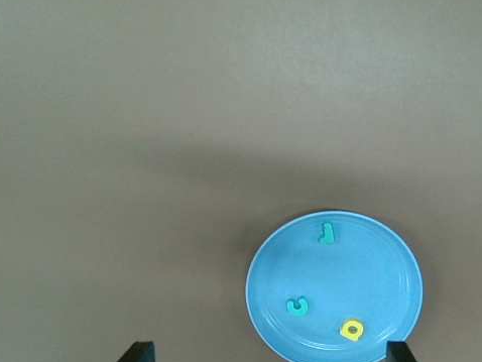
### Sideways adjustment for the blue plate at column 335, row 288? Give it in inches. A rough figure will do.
Close to 2 inches right.

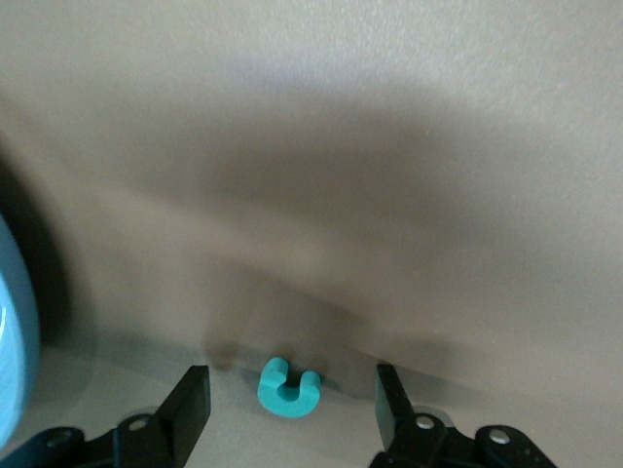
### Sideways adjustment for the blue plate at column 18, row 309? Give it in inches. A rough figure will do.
Close to 3 inches left.

